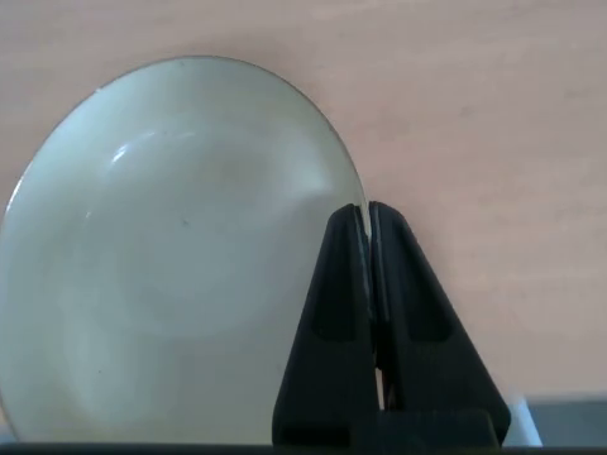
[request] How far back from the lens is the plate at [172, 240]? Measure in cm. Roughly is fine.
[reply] 18
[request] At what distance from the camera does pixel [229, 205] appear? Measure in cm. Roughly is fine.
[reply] 18
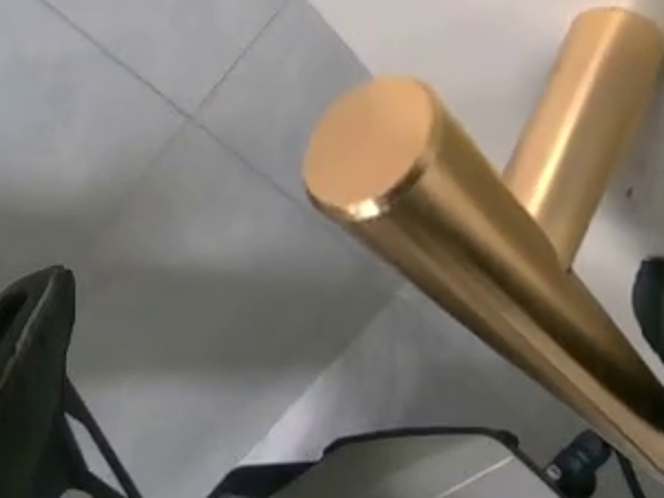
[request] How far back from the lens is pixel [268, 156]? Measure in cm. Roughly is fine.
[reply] 72
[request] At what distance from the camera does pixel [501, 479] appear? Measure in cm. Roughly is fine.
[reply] 53
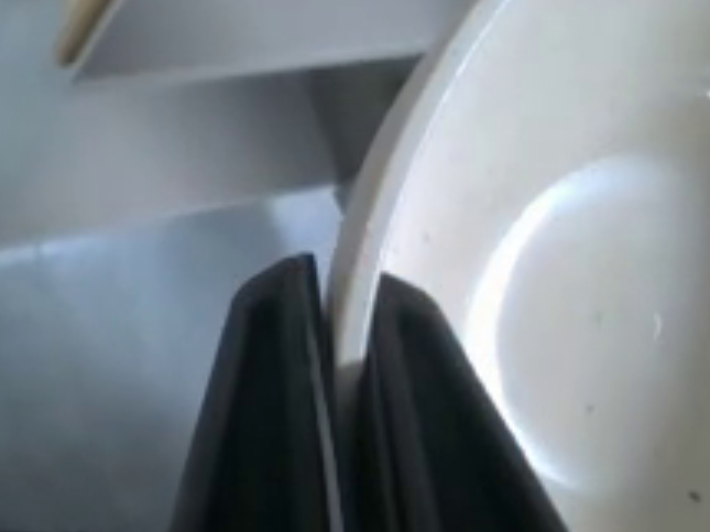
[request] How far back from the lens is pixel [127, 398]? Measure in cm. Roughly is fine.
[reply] 97
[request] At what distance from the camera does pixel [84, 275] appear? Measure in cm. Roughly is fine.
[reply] 98
